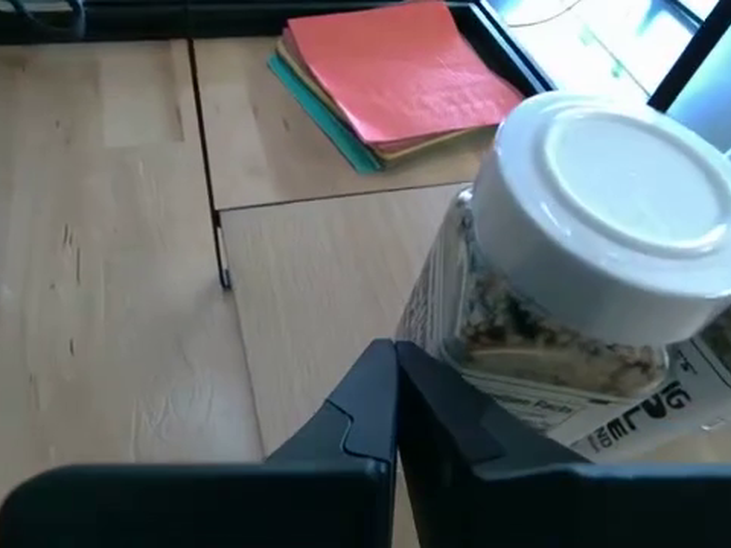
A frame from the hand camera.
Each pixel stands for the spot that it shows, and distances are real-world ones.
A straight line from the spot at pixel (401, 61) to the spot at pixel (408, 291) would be 20.7 cm long.
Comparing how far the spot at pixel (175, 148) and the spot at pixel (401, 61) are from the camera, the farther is the spot at pixel (401, 61).
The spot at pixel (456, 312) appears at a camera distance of 9.1 cm.
